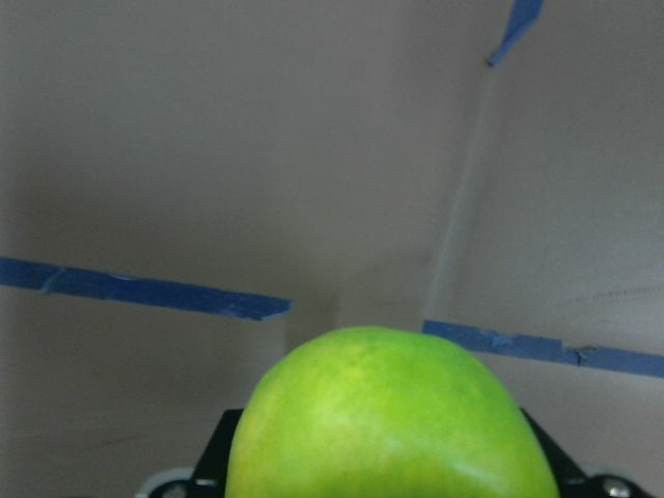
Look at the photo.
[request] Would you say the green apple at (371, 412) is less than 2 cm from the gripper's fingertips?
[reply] no
